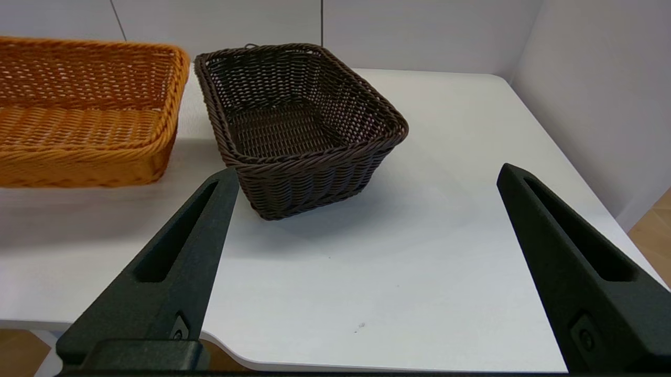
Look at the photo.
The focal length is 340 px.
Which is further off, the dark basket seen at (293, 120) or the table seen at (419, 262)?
Between the dark basket seen at (293, 120) and the table seen at (419, 262), the object deeper in the scene is the dark basket.

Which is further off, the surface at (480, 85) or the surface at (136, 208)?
Between the surface at (480, 85) and the surface at (136, 208), the object deeper in the scene is the surface at (480, 85).

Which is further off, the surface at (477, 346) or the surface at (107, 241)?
Between the surface at (477, 346) and the surface at (107, 241), the object deeper in the scene is the surface at (107, 241).

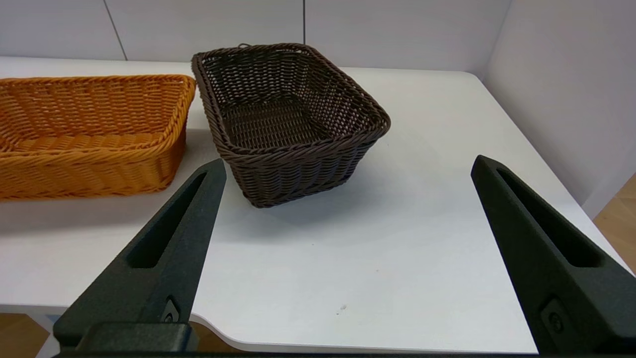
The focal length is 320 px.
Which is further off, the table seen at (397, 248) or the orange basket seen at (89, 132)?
Between the table seen at (397, 248) and the orange basket seen at (89, 132), the object deeper in the scene is the orange basket.

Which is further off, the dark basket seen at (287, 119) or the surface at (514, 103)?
Between the dark basket seen at (287, 119) and the surface at (514, 103), the object deeper in the scene is the surface at (514, 103).

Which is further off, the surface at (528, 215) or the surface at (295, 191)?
Between the surface at (528, 215) and the surface at (295, 191), the object deeper in the scene is the surface at (295, 191).

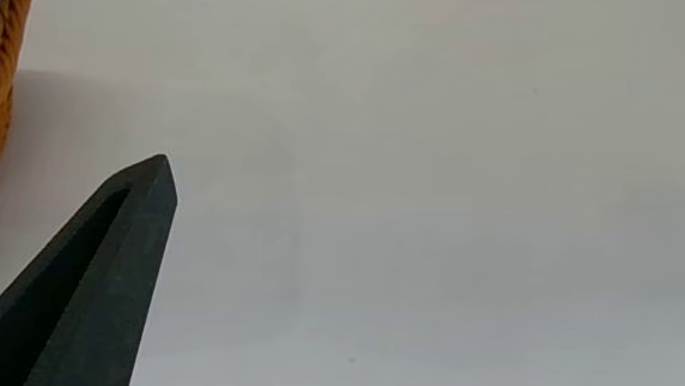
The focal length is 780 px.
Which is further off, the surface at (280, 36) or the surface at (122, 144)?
Between the surface at (280, 36) and the surface at (122, 144), the object deeper in the scene is the surface at (280, 36).

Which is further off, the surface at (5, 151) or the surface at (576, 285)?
Between the surface at (5, 151) and the surface at (576, 285), the object deeper in the scene is the surface at (5, 151).

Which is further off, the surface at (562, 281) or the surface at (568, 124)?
Between the surface at (562, 281) and the surface at (568, 124), the object deeper in the scene is the surface at (568, 124).

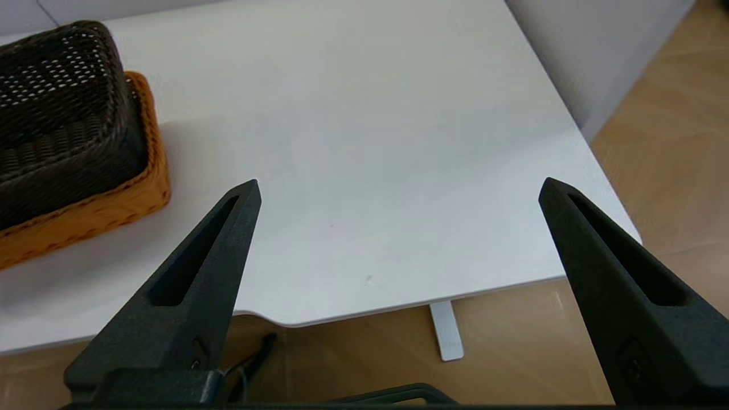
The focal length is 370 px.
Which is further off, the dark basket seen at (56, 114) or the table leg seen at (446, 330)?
Between the dark basket seen at (56, 114) and the table leg seen at (446, 330), the object deeper in the scene is the table leg.

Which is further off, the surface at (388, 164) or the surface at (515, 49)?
Between the surface at (388, 164) and the surface at (515, 49), the object deeper in the scene is the surface at (515, 49).

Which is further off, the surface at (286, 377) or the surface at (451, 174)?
Between the surface at (286, 377) and the surface at (451, 174), the object deeper in the scene is the surface at (286, 377).

